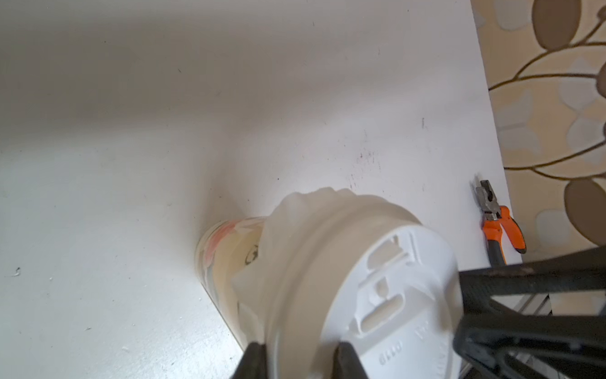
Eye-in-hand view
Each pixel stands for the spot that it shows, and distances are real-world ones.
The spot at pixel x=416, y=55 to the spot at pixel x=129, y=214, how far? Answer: 36.1 cm.
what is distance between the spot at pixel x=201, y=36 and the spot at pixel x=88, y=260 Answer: 17.9 cm.
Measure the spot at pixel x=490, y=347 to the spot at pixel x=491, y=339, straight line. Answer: 0.3 cm.
